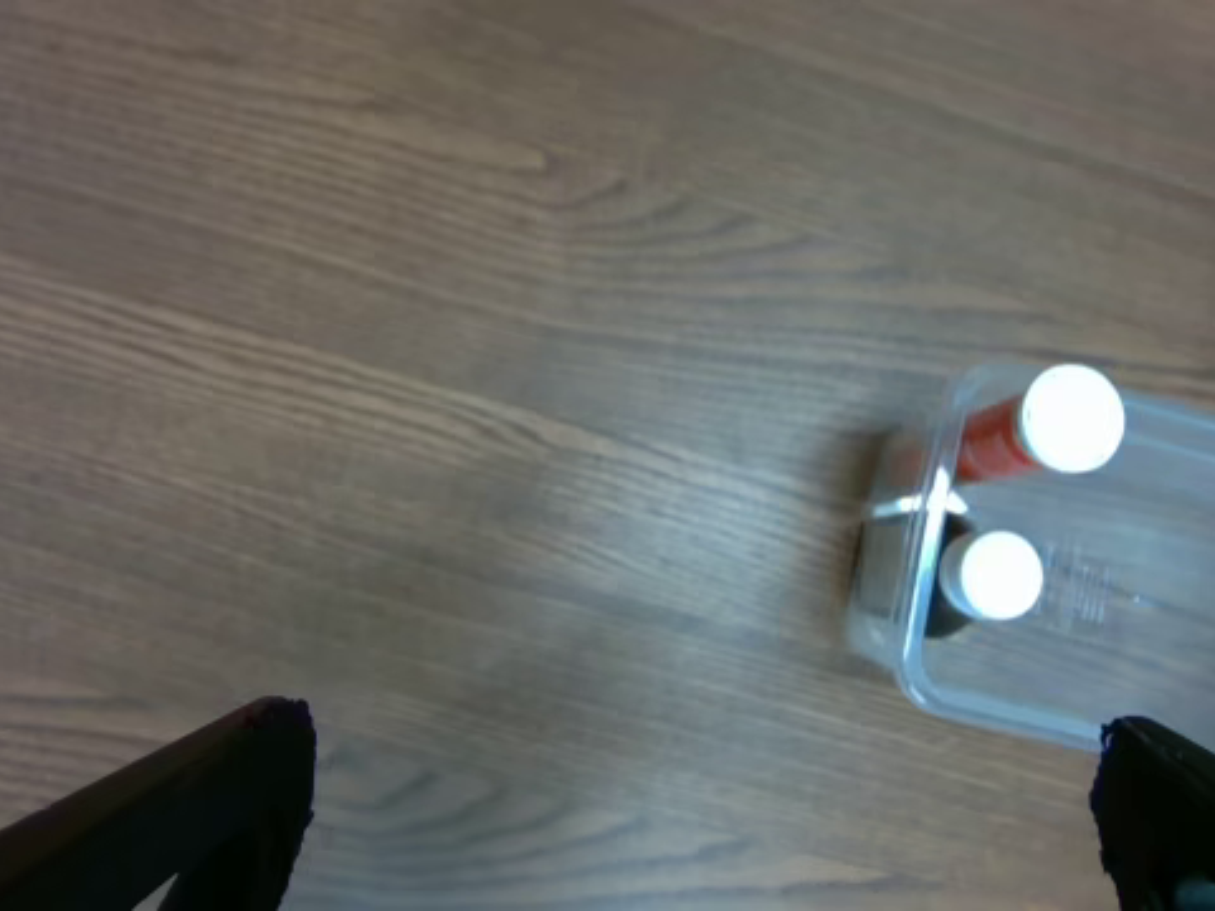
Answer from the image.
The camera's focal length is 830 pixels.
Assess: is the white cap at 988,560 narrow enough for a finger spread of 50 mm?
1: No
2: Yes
2
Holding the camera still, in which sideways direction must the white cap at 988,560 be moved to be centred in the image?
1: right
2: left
2
